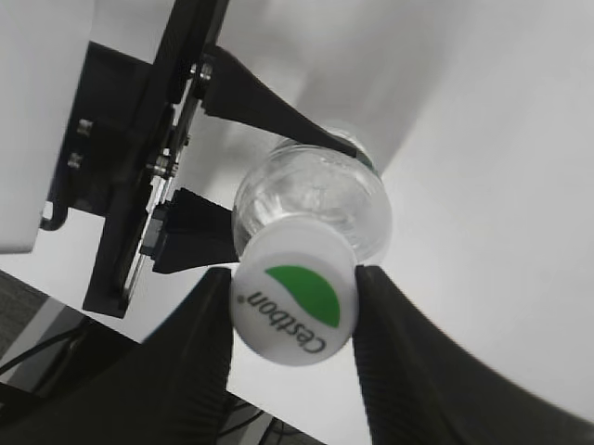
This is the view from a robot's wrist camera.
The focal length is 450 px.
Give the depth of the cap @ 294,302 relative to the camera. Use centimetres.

Looks like 10.6 centimetres.

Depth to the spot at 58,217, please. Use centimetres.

The spot at 58,217 sits about 17.9 centimetres away.

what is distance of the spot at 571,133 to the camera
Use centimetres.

Depth: 24.7 centimetres.

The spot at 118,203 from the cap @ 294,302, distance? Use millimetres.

Approximately 98 millimetres.

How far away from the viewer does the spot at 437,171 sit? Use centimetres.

Estimated at 26.2 centimetres.

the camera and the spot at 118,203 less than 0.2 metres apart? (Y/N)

Y.

